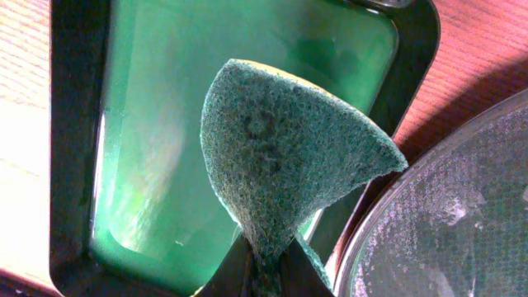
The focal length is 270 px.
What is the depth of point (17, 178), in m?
0.234
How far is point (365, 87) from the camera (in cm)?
16.5
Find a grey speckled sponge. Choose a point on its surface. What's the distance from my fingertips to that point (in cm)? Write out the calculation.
Where the fingertips would meet: at (263, 243), depth ≈ 9.5 cm
Grey speckled sponge: at (294, 148), depth ≈ 7.6 cm
Forward = object depth − fingertip depth = 7.6 − 9.5 = -1.9 cm
Right of the fingertips ≈ 0.9 cm
Down from the fingertips ≈ -3.4 cm
Straight-line distance = √(forward² + right² + down²) = √((-1.9)² + 0.9² + (-3.4)²) = 4.0 cm
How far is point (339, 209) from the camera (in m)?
0.171
